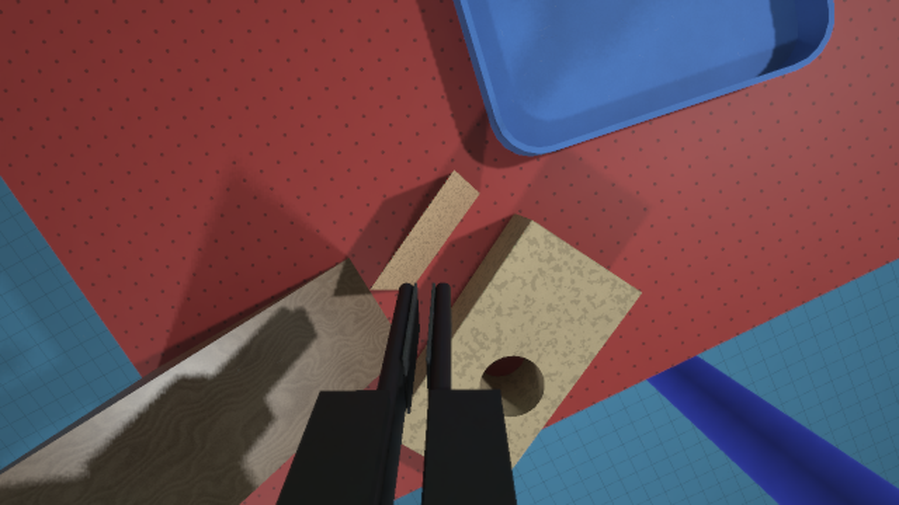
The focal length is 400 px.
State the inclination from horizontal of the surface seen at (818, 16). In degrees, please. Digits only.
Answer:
90
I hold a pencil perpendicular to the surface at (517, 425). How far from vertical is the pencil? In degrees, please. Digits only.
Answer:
0
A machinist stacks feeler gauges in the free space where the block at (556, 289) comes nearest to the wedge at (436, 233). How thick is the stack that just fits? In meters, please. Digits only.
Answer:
0.025
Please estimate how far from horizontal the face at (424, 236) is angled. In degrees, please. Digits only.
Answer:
65
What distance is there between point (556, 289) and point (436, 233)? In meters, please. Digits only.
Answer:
0.073
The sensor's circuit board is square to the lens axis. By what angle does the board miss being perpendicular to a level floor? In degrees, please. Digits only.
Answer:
80
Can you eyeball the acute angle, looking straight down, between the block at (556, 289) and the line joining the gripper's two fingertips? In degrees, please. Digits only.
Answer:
56
